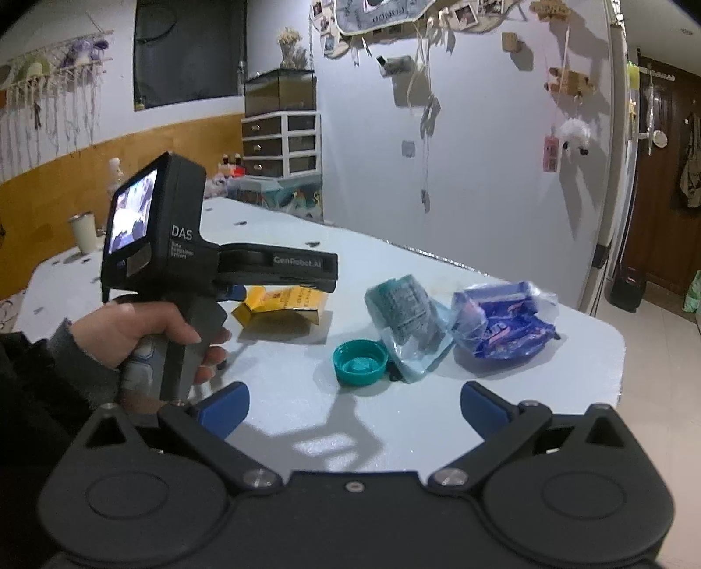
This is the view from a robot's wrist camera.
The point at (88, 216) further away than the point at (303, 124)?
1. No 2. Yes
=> 1
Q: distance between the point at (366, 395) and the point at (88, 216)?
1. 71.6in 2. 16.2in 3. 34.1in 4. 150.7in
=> 3
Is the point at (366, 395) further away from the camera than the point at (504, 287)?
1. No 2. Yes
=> 1
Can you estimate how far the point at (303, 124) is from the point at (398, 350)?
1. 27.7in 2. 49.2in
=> 2
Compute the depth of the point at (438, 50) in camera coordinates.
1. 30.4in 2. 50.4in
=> 1
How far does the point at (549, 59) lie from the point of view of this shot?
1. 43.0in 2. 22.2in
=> 2
